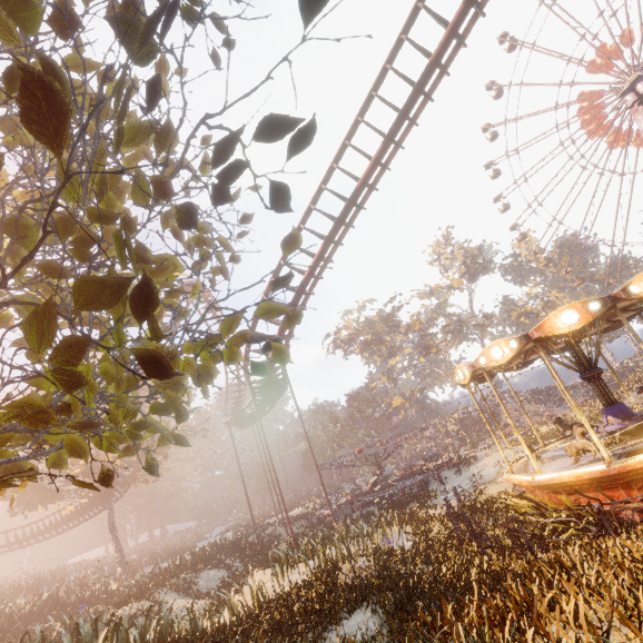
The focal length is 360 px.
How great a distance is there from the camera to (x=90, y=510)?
3290 cm

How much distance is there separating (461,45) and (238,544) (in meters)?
30.3

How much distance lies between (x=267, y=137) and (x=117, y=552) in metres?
38.5

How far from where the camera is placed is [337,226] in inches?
586

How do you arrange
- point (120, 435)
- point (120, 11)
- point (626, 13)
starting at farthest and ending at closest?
point (626, 13)
point (120, 435)
point (120, 11)

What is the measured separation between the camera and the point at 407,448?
65147 millimetres

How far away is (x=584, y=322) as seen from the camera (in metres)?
8.79

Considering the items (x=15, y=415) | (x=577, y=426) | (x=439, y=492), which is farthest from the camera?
(x=439, y=492)

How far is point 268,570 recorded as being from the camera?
656 inches

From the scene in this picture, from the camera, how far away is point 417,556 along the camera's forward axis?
1042 cm

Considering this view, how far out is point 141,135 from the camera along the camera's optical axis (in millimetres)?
1860

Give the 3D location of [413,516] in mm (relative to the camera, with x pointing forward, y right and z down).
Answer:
(17316, 4557, 9678)

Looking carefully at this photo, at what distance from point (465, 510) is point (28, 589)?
38.4m

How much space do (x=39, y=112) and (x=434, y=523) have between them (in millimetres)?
17986

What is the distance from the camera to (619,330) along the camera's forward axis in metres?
70.0

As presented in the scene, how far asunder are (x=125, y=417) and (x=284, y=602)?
1050 cm

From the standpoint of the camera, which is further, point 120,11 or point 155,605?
point 155,605

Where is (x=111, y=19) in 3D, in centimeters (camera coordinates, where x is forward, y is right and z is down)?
(161, -92, -132)

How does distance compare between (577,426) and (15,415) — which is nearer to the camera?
(15,415)

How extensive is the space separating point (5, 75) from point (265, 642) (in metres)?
11.2

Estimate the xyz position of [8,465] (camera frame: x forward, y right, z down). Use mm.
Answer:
(2626, -2294, 1060)

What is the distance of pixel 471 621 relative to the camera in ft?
13.6

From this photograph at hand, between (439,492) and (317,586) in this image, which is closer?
(317,586)
